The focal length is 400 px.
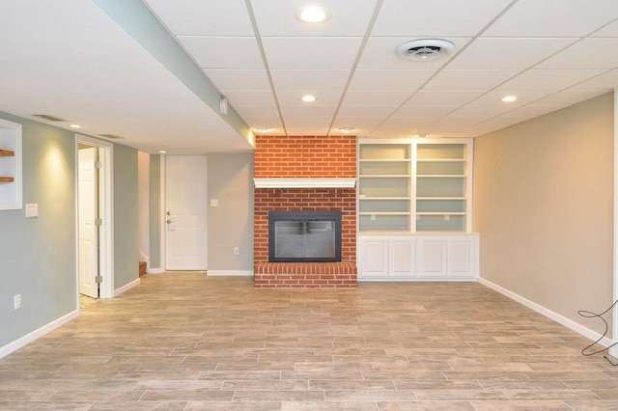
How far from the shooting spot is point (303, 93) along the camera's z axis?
138 inches

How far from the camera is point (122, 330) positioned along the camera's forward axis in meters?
4.02

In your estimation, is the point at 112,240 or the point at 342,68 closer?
the point at 342,68

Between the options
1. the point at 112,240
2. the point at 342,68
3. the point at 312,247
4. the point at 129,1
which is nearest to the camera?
the point at 129,1

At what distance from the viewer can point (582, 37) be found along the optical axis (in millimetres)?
2279

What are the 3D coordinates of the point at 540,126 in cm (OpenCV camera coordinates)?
(268, -91, 460)

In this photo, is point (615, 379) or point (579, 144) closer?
point (615, 379)

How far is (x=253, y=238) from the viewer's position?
6598 mm

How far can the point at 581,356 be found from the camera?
11.0 feet

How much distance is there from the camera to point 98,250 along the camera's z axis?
206 inches

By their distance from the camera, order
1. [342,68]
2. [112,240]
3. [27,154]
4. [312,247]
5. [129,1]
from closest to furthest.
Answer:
1. [129,1]
2. [342,68]
3. [27,154]
4. [112,240]
5. [312,247]

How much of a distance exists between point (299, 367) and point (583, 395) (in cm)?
200

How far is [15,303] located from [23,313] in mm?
151

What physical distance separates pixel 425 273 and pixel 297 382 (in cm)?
392

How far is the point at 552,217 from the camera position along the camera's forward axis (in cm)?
436

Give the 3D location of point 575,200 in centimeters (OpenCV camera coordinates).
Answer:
(268, -5, 401)

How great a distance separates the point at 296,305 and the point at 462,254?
2931 millimetres

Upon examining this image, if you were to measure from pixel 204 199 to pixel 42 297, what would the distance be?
3331 mm

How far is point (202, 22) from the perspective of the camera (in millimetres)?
2068

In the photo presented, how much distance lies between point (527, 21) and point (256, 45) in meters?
1.49

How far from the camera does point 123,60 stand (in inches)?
81.0

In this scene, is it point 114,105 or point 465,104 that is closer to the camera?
point 114,105

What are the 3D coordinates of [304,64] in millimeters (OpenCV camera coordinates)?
(-30, -965, 2713)
